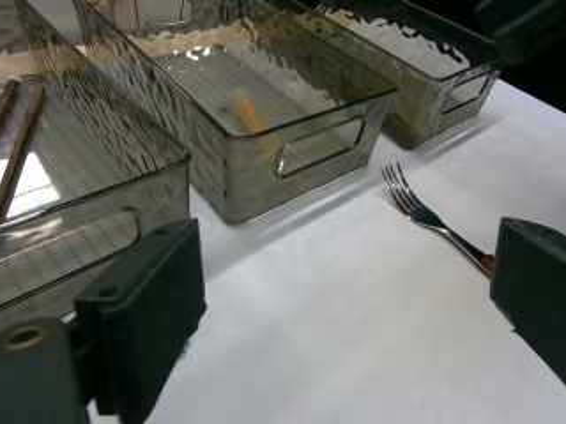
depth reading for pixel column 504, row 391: 209 millimetres
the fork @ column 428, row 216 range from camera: 301 millimetres
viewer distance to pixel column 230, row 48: 454 millimetres
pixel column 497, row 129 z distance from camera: 420 millimetres
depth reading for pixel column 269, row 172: 256 millimetres
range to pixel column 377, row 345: 223 millimetres
